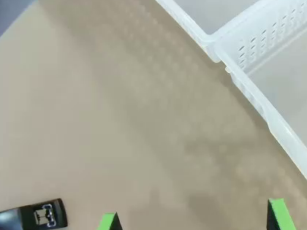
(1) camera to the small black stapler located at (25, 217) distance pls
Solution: 8.8 in.
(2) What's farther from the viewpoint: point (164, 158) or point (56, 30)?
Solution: Point (56, 30).
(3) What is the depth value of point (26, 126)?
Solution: 12.1 in.
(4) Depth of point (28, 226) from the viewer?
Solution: 8.7 in.
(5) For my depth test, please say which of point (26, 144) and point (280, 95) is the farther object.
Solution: Point (26, 144).
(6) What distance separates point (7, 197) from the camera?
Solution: 11.8 in.
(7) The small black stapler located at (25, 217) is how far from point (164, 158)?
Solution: 5.9 in.
